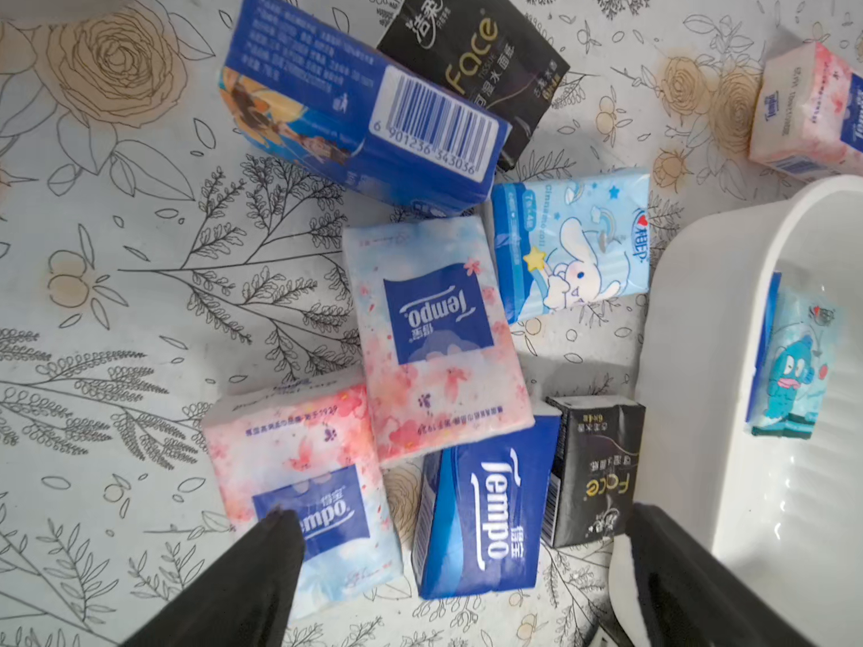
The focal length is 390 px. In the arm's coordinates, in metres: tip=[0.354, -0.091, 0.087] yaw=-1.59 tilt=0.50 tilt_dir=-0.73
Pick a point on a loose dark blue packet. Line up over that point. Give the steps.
Loose dark blue packet: pixel (485, 506)
Where the gripper would land: (396, 411)
Offset right in the picture ≈ 0.030 m
Offset up in the picture ≈ -0.029 m
Picture right, in the arm's axes = (cos(yaw), sin(yaw)) = (cos(-1.59), sin(-1.59)) = (-0.019, -1.000)
Picture up, in the arm's axes = (-sin(yaw), cos(yaw)) = (1.000, -0.019)
Move = offset right * picture right + offset up * picture up = 0.030 * (-0.019, -1.000) + (-0.029) * (1.000, -0.019) = (-0.030, -0.029) m
Target = tip + move = (0.354, -0.091) + (-0.030, -0.029) = (0.324, -0.120) m
Distance to move = sqrt((-0.030)^2 + (-0.029)^2) = 0.042 m
Already lined up (within 0.02 m)? 0.042 >= 0.02, so no
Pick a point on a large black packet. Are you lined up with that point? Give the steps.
Large black packet: pixel (476, 47)
Where the gripper would land: (396, 411)
Offset right in the picture ≈ 0.026 m
Offset up in the picture ≈ 0.131 m
Picture right, in the arm's axes = (cos(yaw), sin(yaw)) = (cos(-1.59), sin(-1.59)) = (-0.019, -1.000)
Picture up, in the arm's axes = (-sin(yaw), cos(yaw)) = (1.000, -0.019)
Move = offset right * picture right + offset up * picture up = 0.026 * (-0.019, -1.000) + 0.131 * (1.000, -0.019) = (0.131, -0.028) m
Target = tip + move = (0.354, -0.091) + (0.131, -0.028) = (0.485, -0.119) m
Distance to move = sqrt(0.131^2 + (-0.028)^2) = 0.134 m
Lined up (within 0.02 m)? 0.134 >= 0.02, so no
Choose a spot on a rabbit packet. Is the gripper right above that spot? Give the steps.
Rabbit packet: pixel (573, 244)
Where the gripper would land: (396, 411)
Offset right in the picture ≈ 0.066 m
Offset up in the picture ≈ 0.066 m
Picture right, in the arm's axes = (cos(yaw), sin(yaw)) = (cos(-1.59), sin(-1.59)) = (-0.019, -1.000)
Picture up, in the arm's axes = (-sin(yaw), cos(yaw)) = (1.000, -0.019)
Move = offset right * picture right + offset up * picture up = 0.066 * (-0.019, -1.000) + 0.066 * (1.000, -0.019) = (0.065, -0.067) m
Target = tip + move = (0.354, -0.091) + (0.065, -0.067) = (0.419, -0.158) m
Distance to move = sqrt(0.065^2 + (-0.067)^2) = 0.093 m
Lined up (within 0.02 m)? 0.093 >= 0.02, so no
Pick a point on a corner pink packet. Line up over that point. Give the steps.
Corner pink packet: pixel (304, 477)
Where the gripper would land: (396, 411)
Offset right in the picture ≈ -0.036 m
Offset up in the picture ≈ -0.006 m
Picture right, in the arm's axes = (cos(yaw), sin(yaw)) = (cos(-1.59), sin(-1.59)) = (-0.019, -1.000)
Picture up, in the arm's axes = (-sin(yaw), cos(yaw)) = (1.000, -0.019)
Move = offset right * picture right + offset up * picture up = -0.036 * (-0.019, -1.000) + (-0.006) * (1.000, -0.019) = (-0.005, 0.036) m
Target = tip + move = (0.354, -0.091) + (-0.005, 0.036) = (0.349, -0.055) m
Distance to move = sqrt((-0.005)^2 + 0.036^2) = 0.036 m
Already lined up (within 0.02 m)? 0.036 >= 0.02, so no
